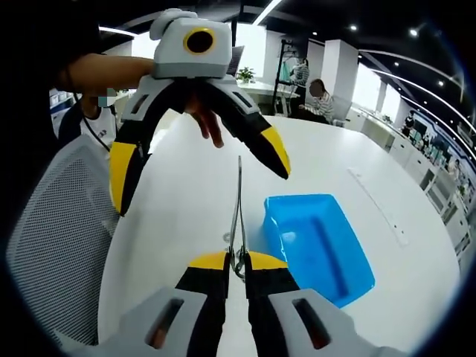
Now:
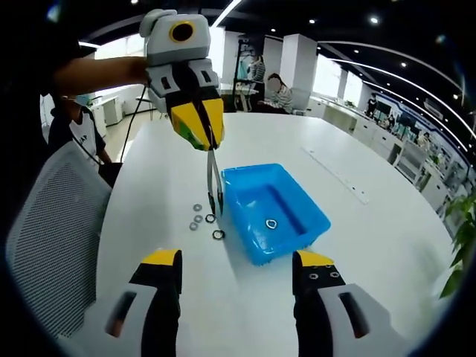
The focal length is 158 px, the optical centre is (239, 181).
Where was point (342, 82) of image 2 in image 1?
[381, 94]
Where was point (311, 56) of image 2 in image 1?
[352, 65]
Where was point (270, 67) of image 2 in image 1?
[312, 71]
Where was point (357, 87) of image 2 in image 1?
[395, 101]
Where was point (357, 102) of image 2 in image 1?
[394, 117]
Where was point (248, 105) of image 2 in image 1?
[287, 109]
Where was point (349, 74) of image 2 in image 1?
[388, 86]
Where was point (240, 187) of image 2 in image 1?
[283, 217]
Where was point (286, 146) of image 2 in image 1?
[333, 165]
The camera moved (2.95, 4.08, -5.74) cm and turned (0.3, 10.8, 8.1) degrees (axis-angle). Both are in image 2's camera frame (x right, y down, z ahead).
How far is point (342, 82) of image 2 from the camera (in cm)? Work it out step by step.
Match in image 1: (381, 94)
Lens distortion: too large to triangulate
Depth by eye ~ 392.1 cm
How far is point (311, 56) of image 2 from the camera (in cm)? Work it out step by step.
Match in image 1: (352, 65)
Lens distortion: too large to triangulate
Depth by eye ~ 288.7 cm
